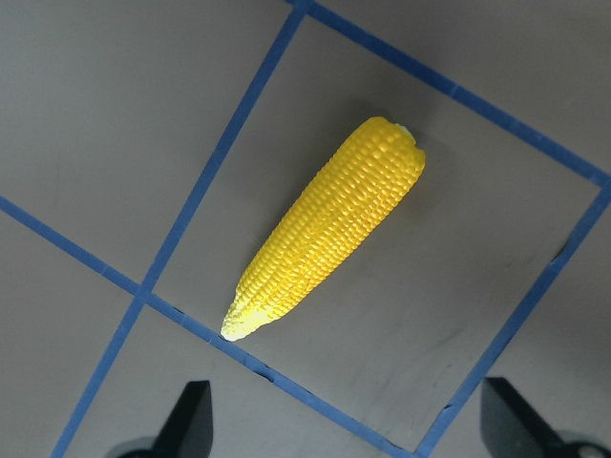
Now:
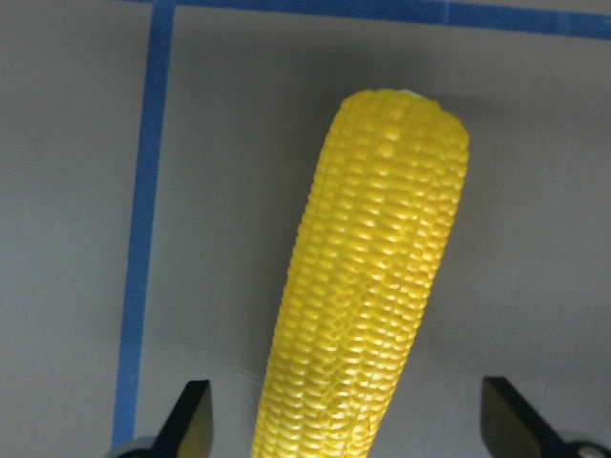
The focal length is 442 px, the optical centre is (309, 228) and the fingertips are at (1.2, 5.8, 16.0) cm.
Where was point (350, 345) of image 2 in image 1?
[317, 239]
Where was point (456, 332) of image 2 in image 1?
[377, 267]
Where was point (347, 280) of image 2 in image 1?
[329, 207]
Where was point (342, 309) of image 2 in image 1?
[320, 220]
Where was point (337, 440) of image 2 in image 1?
[290, 281]
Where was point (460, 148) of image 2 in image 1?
[415, 169]
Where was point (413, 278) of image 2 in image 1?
[362, 222]
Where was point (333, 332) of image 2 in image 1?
[311, 229]
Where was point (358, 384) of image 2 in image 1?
[312, 259]
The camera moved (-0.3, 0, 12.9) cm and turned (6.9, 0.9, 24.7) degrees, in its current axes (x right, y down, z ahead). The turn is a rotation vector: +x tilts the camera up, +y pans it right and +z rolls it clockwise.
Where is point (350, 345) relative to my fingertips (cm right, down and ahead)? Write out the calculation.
Match in image 1: (317, 239)
Lens distortion: small
Without the rotation = (317, 239) rotated by (-6.9, -0.9, -24.7) degrees = (326, 288)
Disparity in y = 288 − 345 = -57 px
Pixels from centre = 288 − 228 = 60 px
Depth = (focal length × move down − pixels from centre × move ahead) / disparity = (442 × 0 − 60 × 12.9) / (-57) = (0 − 774) / (-57) = -774 / (-57) = 13.6 cm
Right of the camera = (x − centre x) × depth / focal length = (350 − 309) × 13.6 / 442 = 1.3 cm
Down from the camera = (y − centre y) × depth / focal length = (345 − 228) × 13.6 / 442 = 3.6 cm
From the fingertips = (right, down, depth) − fingertips = (1.3, 3.6, 13.6) − (1.2, 5.8, 16.0) = (0.1, -2.2, -2.4) cm
Between the fingers? no
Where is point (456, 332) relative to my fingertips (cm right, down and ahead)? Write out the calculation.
Match in image 1: (377, 267)
Lens distortion: small
Without the rotation = (377, 267) rotated by (-6.9, -0.9, -24.7) degrees = (393, 288)
Disparity in x = 393 − 456 = -63 px
Pixels from centre = 393 − 309 = 84 px
Depth = (focal length × move right − pixels from centre × move ahead) / disparity = (442 × (-0.3) − 84 × 12.9) / (-63) = (-132.6 − 1083.6) / (-63) = -1216.2 / (-63) = 19.3 cm
Right of the camera = (x − centre x) × depth / focal length = (456 − 309) × 19.3 / 442 = 6.4 cm
Down from the camera = (y − centre y) × depth / focal length = (332 − 228) × 19.3 / 442 = 4.5 cm
From the fingertips = (right, down, depth) − fingertips = (6.4, 4.5, 19.3) − (1.2, 5.8, 16.0) = (5.2, -1.3, 3.3) cm
Between the fingers? no
